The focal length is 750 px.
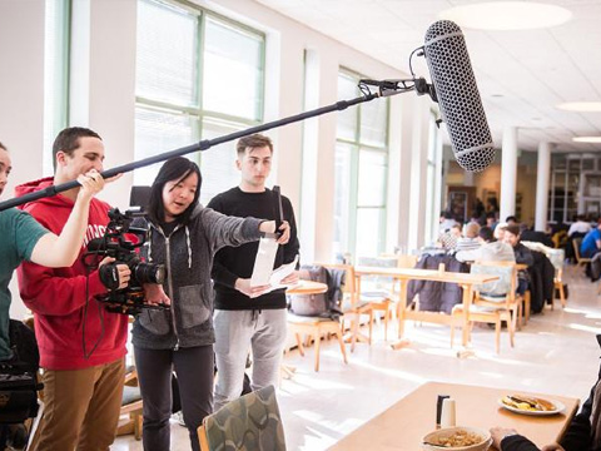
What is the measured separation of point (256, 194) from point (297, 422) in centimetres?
191

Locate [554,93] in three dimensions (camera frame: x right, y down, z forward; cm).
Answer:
(380, -198, 1130)

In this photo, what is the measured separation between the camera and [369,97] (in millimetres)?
1752

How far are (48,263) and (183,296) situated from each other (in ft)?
2.52

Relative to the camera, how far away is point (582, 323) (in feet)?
32.4

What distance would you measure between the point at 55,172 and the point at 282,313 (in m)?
1.52

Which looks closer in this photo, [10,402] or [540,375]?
[10,402]

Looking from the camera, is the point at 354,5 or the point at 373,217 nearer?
the point at 354,5

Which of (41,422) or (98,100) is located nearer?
(41,422)

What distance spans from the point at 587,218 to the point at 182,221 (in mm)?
19787

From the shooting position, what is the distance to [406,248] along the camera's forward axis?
11.1 m

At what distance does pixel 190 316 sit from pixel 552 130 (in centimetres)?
1547

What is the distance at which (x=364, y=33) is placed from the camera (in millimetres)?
7747

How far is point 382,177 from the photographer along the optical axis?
1051 centimetres

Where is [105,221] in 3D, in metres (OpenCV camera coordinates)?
(-0.73, -0.02, 2.80)

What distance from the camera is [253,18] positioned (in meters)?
6.58

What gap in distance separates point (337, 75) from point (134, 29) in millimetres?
3426

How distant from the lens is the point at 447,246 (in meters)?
10.4

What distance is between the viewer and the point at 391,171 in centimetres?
1061

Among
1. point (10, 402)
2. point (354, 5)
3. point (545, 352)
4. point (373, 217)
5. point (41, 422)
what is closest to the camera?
point (10, 402)

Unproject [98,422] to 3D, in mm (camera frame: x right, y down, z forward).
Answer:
(-735, 717, 2713)

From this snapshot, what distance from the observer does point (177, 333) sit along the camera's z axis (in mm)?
2912

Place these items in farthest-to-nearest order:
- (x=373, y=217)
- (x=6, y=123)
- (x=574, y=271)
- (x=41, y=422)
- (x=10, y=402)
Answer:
(x=574, y=271)
(x=373, y=217)
(x=6, y=123)
(x=41, y=422)
(x=10, y=402)
